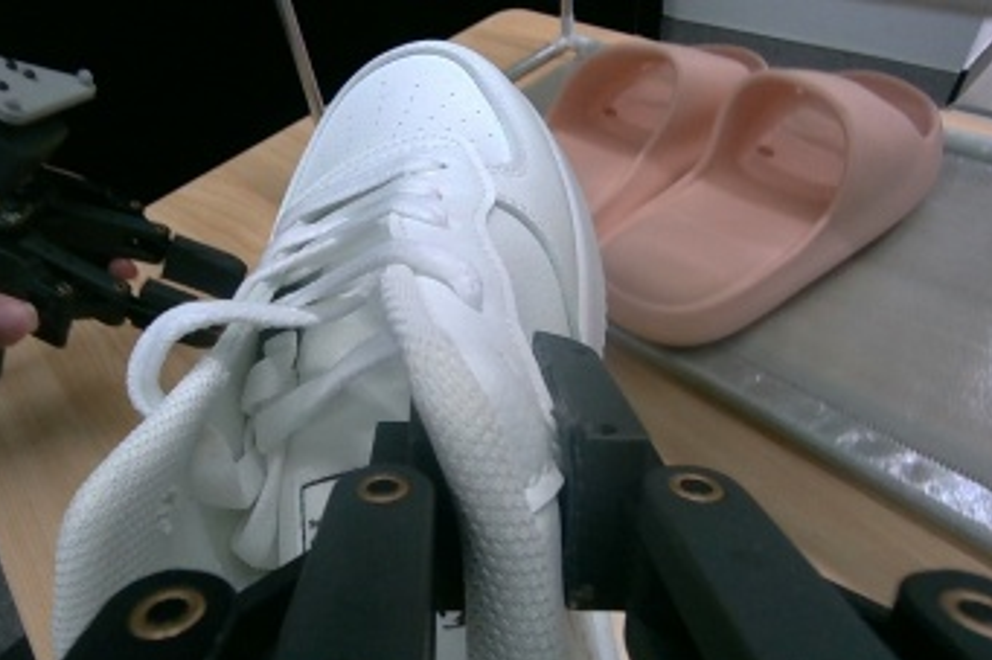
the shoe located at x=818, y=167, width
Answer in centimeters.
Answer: About 9.6 centimeters.
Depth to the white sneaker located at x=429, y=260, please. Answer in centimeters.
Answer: About 9.8 centimeters.
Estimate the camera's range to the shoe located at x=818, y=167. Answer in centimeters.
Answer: About 37.4 centimeters.
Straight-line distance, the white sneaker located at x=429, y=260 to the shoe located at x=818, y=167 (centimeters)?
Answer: About 36.8 centimeters.
